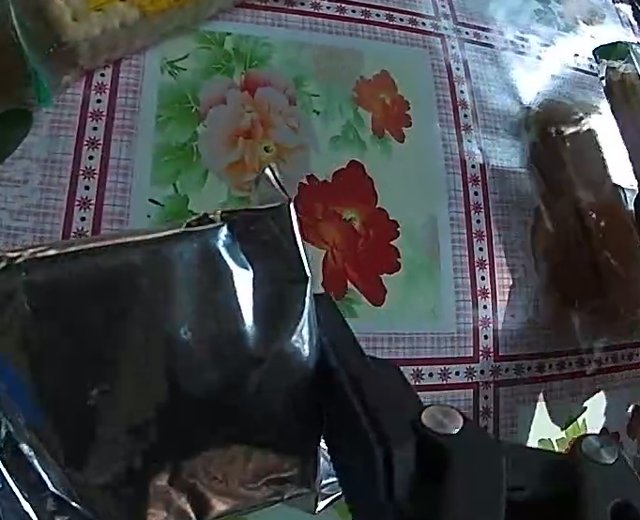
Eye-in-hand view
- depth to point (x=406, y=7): 20 cm.
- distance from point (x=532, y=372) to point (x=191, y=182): 13 cm.
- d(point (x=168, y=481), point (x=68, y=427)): 2 cm.
